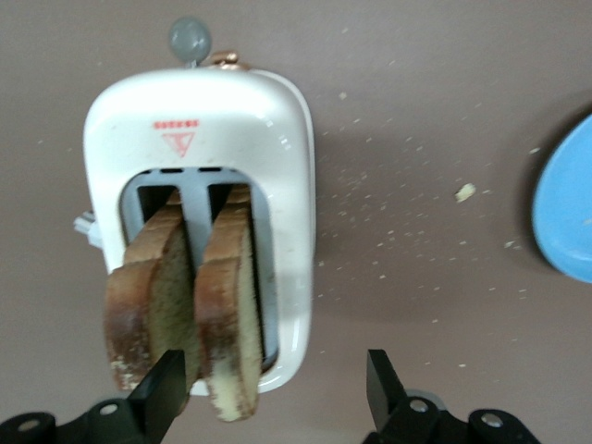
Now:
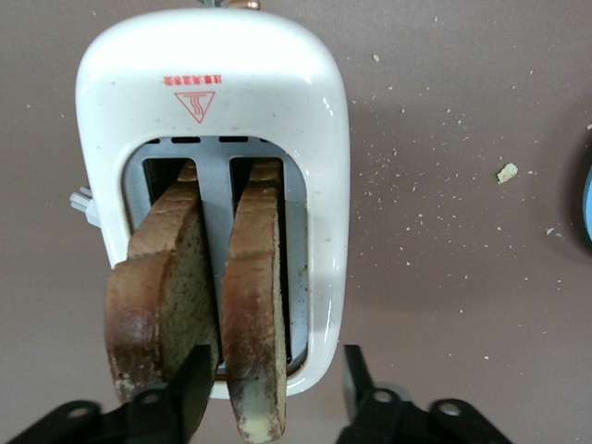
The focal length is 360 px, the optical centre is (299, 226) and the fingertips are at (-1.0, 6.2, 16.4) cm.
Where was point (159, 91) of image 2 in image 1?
[150, 133]
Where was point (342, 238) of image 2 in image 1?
[304, 249]
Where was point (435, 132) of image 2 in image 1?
[398, 158]
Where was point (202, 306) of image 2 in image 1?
[186, 309]
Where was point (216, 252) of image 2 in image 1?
[197, 262]
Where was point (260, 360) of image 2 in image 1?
[225, 342]
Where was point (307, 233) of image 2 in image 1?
[272, 245]
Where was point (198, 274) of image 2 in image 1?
[182, 281]
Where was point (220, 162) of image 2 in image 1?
[200, 188]
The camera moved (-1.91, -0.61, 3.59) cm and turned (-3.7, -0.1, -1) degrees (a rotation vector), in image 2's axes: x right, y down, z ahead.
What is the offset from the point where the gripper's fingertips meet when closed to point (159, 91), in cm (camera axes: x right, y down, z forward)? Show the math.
Same point in image 1: (150, 133)
Lens distortion: small
Without the rotation = (150, 133) rotated by (3.7, 0.1, 1) degrees = (150, 105)
Parallax in y = 105 − 91 = 14 px
Pixels from centre = 105 − 226 = -121 px
Depth = (focal length × move down − pixels from centre × move ahead) / parallax = (360 × (-0.61) − (-121) × 3.59) / 14 = (-219.6 − (-434.39)) / 14 = 214.79 / 14 = 15.3 cm
Right of the camera = (x − centre x) × depth / focal length = (159 − 299) × 15.3 / 360 = -6.0 cm
Down from the camera = (y − centre y) × depth / focal length = (91 − 226) × 15.3 / 360 = -5.7 cm
Offset = (right, down, depth) − fingertips = (-6.0, -5.7, 15.3) − (-1.0, 6.2, 16.4) = (-5.0, -11.9, -1.1) cm
Is that point where the fingertips would close? no
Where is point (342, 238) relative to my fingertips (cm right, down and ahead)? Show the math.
Same point in image 1: (304, 249)
Lens distortion: small
Without the rotation = (304, 249) rotated by (3.7, 0.1, 1) degrees = (304, 226)
Parallax in x = 304 − 342 = -38 px
Pixels from centre = 304 − 299 = 5 px
Depth = (focal length × move right − pixels from centre × move ahead) / parallax = (360 × (-1.91) − 5 × 3.59) / (-38) = (-687.6 − 17.95) / (-38) = -705.55 / (-38) = 18.6 cm
Right of the camera = (x − centre x) × depth / focal length = (342 − 299) × 18.6 / 360 = 2.2 cm
Down from the camera = (y − centre y) × depth / focal length = (238 − 226) × 18.6 / 360 = 0.6 cm
Offset = (right, down, depth) − fingertips = (2.2, 0.6, 18.6) − (-1.0, 6.2, 16.4) = (3.2, -5.6, 2.2) cm
Is that point where the fingertips would close? no
